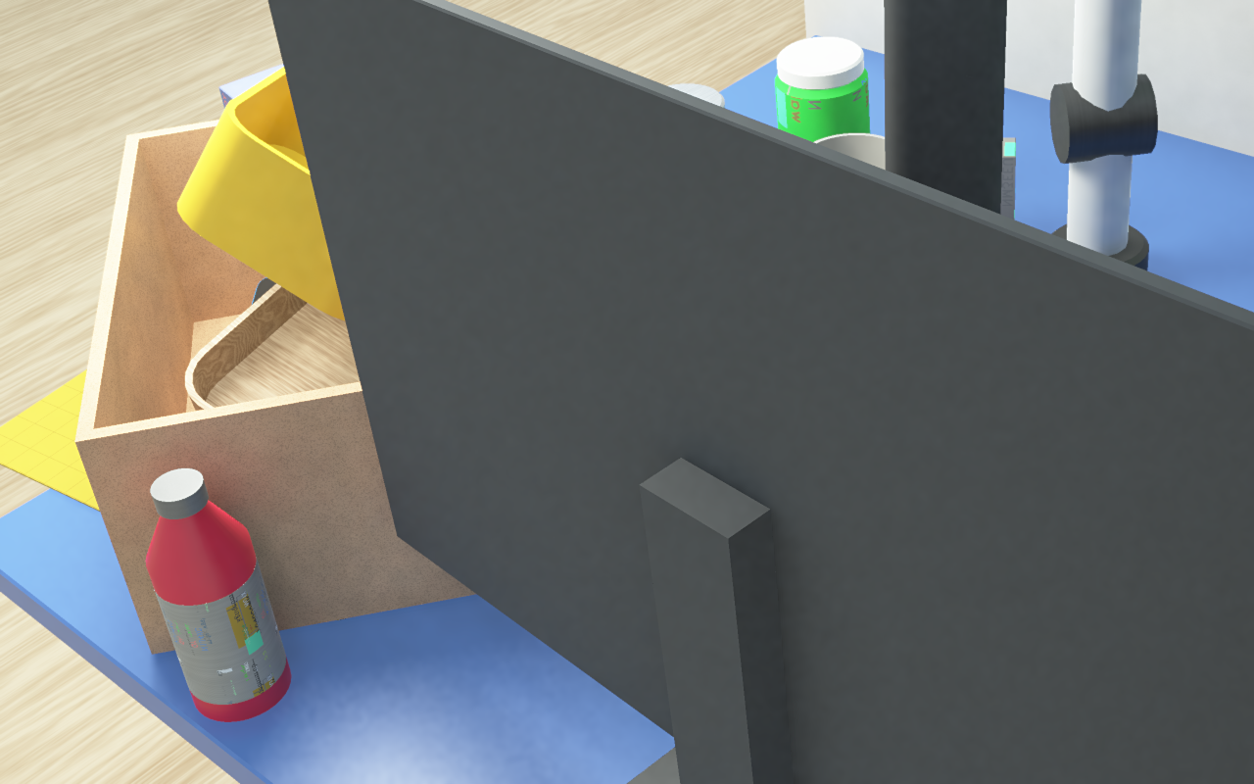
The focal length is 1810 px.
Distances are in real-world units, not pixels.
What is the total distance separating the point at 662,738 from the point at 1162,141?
777 millimetres

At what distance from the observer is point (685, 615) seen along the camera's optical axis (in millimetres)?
808

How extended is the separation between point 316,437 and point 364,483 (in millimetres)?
45

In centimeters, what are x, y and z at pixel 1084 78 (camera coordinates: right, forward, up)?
(31.9, 126.5, 21.9)

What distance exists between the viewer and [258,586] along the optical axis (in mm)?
1064

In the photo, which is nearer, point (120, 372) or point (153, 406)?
point (120, 372)

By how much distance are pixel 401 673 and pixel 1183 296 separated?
679 mm

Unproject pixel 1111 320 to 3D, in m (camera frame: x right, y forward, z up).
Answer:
(0.151, 0.563, 0.022)

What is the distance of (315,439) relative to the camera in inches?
42.31

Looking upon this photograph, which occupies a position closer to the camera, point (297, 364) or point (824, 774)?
point (824, 774)

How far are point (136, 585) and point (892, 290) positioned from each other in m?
0.640

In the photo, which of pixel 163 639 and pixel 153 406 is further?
pixel 153 406

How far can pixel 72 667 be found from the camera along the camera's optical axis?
226.5cm

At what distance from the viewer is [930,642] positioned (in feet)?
2.362

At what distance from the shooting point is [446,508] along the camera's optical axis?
3.348 ft

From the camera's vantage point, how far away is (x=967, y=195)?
79.7 centimetres

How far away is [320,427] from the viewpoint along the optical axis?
3.512ft

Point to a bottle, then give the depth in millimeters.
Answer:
(215, 603), 1040 millimeters
